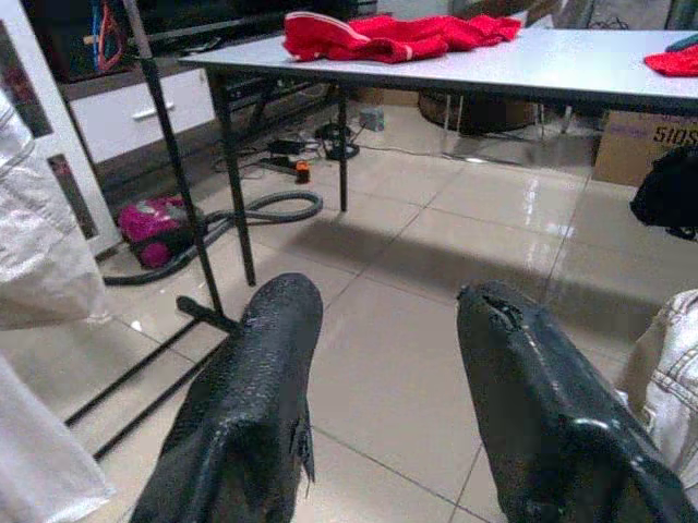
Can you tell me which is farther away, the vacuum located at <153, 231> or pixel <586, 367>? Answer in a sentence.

Of the two, the vacuum located at <153, 231> and pixel <586, 367>, the farther is the vacuum located at <153, 231>.

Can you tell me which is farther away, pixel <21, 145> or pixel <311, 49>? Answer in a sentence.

Of the two, pixel <21, 145> and pixel <311, 49>, the farther is pixel <311, 49>.

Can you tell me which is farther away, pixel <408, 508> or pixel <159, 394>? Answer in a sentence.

Of the two, pixel <408, 508> and pixel <159, 394>, the farther is pixel <159, 394>.

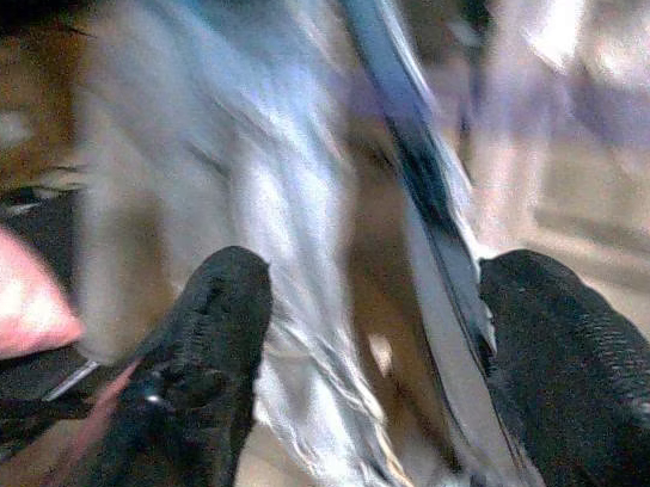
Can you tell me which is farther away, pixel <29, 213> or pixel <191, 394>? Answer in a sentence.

Of the two, pixel <29, 213> and pixel <191, 394>, the farther is pixel <29, 213>.

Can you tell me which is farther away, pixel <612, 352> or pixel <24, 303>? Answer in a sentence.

Of the two, pixel <612, 352> and pixel <24, 303>, the farther is pixel <24, 303>.

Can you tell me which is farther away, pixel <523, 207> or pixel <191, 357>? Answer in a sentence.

Of the two, pixel <523, 207> and pixel <191, 357>, the farther is pixel <523, 207>.

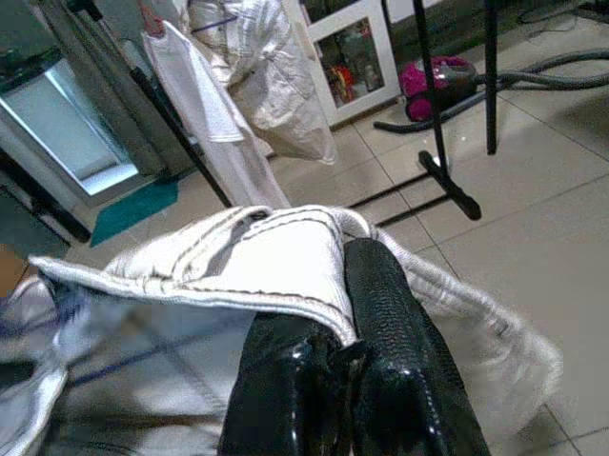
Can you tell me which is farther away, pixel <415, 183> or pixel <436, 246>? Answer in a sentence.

Of the two, pixel <415, 183> and pixel <436, 246>, the farther is pixel <415, 183>.

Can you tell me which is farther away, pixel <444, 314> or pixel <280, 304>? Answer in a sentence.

Of the two, pixel <444, 314> and pixel <280, 304>, the farther is pixel <444, 314>.

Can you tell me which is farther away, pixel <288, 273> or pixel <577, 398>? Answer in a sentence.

Of the two, pixel <288, 273> and pixel <577, 398>, the farther is pixel <577, 398>.

